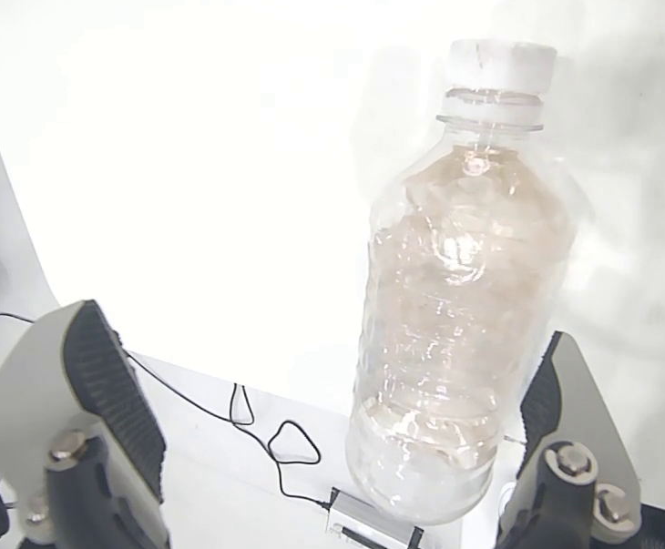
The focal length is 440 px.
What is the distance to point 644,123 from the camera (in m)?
0.143

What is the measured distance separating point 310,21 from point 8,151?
0.801 feet

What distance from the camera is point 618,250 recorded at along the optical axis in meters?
0.160

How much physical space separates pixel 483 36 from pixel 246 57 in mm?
99

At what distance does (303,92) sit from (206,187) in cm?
7.6

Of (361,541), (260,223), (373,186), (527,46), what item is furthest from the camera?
(361,541)

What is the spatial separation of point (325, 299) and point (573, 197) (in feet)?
0.397

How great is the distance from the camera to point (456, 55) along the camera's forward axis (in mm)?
160

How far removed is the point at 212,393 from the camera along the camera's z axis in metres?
1.317

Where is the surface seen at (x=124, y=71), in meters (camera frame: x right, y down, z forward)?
(-0.106, -0.103, 0.227)

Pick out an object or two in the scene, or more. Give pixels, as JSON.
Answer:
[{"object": "clear plastic bottle", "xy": [467, 285]}]

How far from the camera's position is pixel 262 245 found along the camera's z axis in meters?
0.232

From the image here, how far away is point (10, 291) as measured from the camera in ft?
5.241

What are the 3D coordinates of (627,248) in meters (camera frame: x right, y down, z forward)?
(0.108, -0.010, 0.158)

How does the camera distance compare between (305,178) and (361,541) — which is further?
(361,541)

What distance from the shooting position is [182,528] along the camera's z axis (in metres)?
1.784

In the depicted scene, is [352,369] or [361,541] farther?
[361,541]

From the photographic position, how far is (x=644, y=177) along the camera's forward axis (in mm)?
148
